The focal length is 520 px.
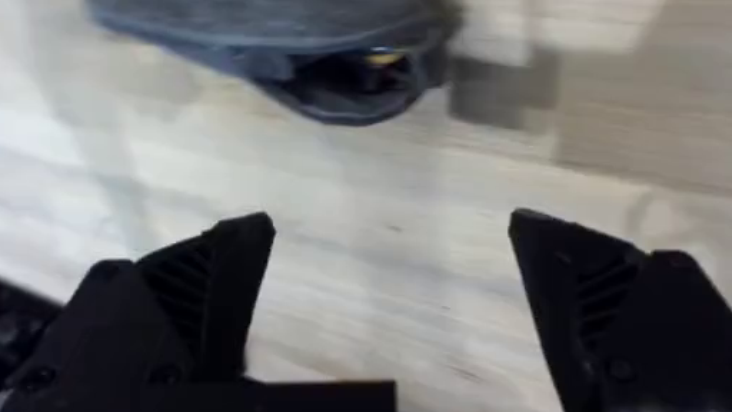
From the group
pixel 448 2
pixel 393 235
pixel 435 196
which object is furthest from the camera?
pixel 393 235

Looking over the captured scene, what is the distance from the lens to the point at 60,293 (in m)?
0.70

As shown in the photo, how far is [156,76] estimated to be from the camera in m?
0.45

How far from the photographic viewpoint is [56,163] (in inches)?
22.72

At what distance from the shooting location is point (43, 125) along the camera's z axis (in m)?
0.56

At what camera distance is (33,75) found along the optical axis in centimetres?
52.5

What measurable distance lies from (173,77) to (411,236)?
0.24 metres

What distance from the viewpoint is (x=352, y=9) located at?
27.2 centimetres

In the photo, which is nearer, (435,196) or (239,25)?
(239,25)

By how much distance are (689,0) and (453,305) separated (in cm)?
26.1

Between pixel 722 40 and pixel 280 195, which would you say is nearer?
pixel 722 40

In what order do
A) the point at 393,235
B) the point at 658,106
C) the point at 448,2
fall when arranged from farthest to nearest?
the point at 393,235
the point at 448,2
the point at 658,106

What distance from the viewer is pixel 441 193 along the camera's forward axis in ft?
1.23

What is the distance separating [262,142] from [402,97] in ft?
0.54

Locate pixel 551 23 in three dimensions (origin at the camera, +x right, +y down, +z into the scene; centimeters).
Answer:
(10.6, -10.4, 29.2)

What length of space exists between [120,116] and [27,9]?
0.413ft

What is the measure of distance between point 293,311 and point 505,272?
21.9cm

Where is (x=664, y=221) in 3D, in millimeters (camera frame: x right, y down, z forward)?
(182, 9, 312)

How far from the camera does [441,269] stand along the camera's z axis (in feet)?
1.33

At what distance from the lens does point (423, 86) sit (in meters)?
0.32

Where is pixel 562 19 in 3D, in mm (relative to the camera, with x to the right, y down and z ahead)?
(111, -106, 288)

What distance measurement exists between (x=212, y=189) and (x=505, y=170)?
270 millimetres

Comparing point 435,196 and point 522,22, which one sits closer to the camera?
point 522,22
